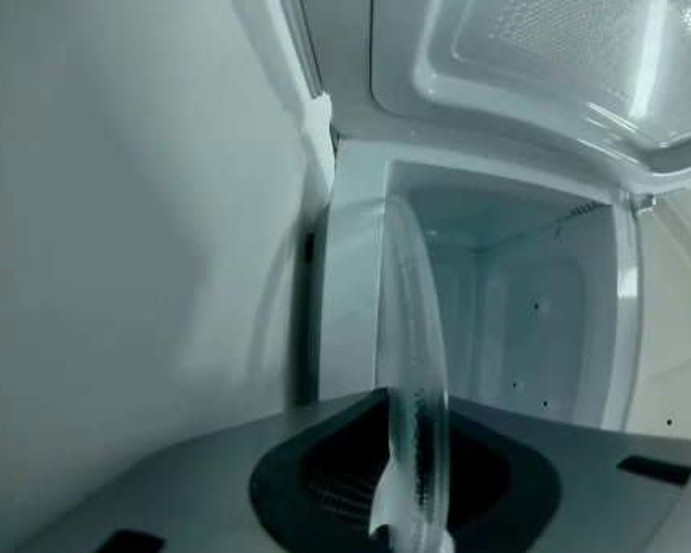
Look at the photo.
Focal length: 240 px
Q: Work out how far point 552,312 is from point 544,301.
A. 0.02 m
B. 0.04 m
A: A.
Q: Would point 397,63 be farther from the viewpoint than point 544,301?
A. No
B. Yes
A: A.
Q: which one is more distant point 439,114 or point 552,312
A. point 439,114
B. point 552,312
A: B.
Q: Kindly provide the distance between point 439,114 and point 397,63.
A. 0.03 m
B. 0.01 m
C. 0.05 m
D. 0.02 m
A: A.
Q: What's the camera's distance to point 368,248?
A. 0.18 m
B. 0.12 m
C. 0.26 m
D. 0.08 m
A: B.
Q: From the camera, how far is point 234,251?
A. 0.09 m
B. 0.39 m
C. 0.04 m
D. 0.18 m
A: A.
Q: If I'm looking through this camera, how far away is point 336,384?
A. 0.03 m
B. 0.11 m
C. 0.06 m
A: B.
Q: Between point 368,248 and point 336,384, what's the distance?
A. 0.13 m
B. 0.07 m
A: B.
